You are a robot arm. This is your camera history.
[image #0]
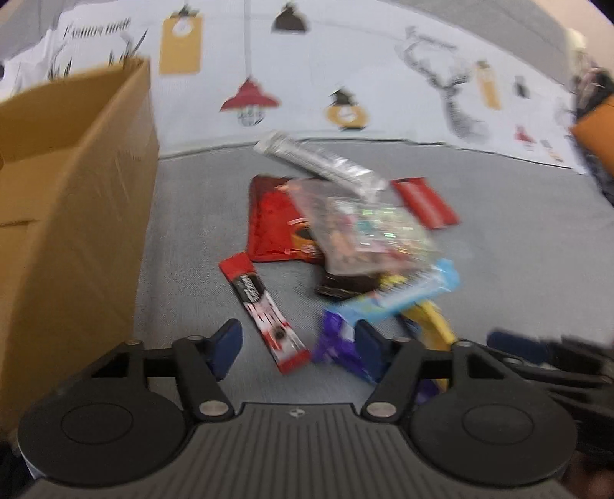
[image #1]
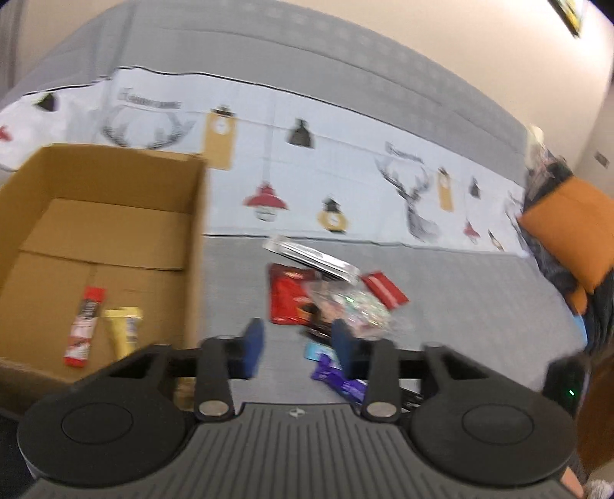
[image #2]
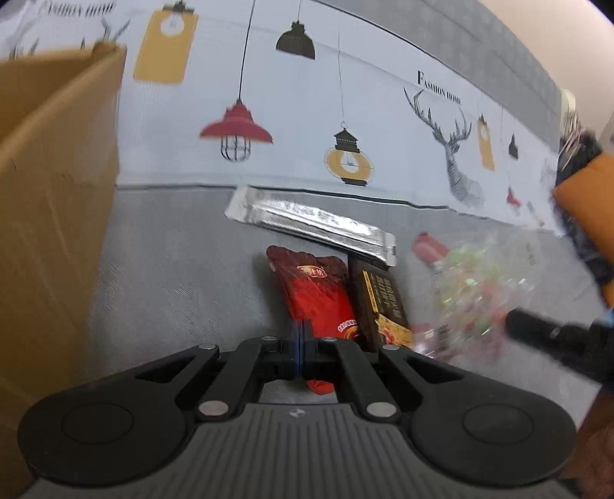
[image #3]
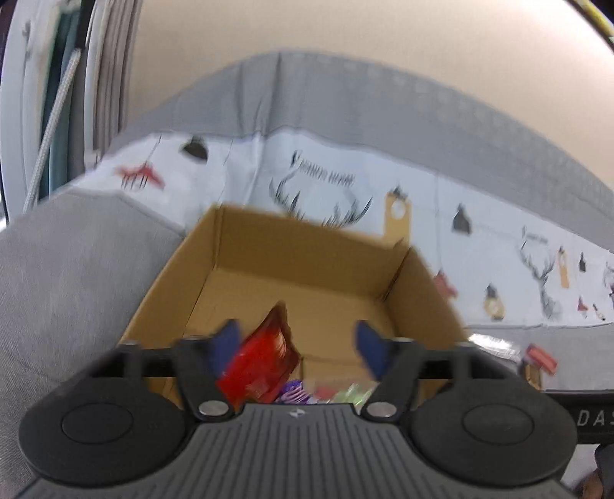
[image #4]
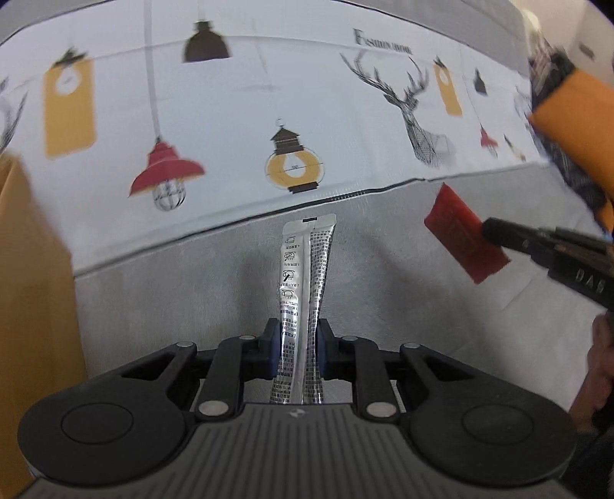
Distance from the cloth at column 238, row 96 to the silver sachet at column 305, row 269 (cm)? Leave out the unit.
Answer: 24
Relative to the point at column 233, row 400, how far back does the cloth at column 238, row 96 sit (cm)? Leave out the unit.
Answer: 22
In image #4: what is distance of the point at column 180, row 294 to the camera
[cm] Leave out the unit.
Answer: 22
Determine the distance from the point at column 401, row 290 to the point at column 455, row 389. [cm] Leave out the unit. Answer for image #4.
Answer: 21
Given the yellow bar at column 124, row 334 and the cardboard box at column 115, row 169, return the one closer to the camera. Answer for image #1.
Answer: yellow bar
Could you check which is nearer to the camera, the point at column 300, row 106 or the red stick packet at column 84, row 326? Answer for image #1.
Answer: red stick packet at column 84, row 326
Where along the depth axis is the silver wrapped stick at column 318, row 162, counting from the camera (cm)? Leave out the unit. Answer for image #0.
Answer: 32
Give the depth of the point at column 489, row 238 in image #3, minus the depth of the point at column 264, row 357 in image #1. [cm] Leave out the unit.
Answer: 21
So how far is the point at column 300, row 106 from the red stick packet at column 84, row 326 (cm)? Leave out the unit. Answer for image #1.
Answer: 56
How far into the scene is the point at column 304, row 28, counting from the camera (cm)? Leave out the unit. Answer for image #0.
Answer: 35
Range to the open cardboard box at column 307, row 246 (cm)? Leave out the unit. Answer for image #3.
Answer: 39
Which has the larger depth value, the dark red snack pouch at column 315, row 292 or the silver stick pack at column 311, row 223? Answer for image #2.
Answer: silver stick pack
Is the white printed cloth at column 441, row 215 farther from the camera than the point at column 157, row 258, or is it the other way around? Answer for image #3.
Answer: white printed cloth at column 441, row 215
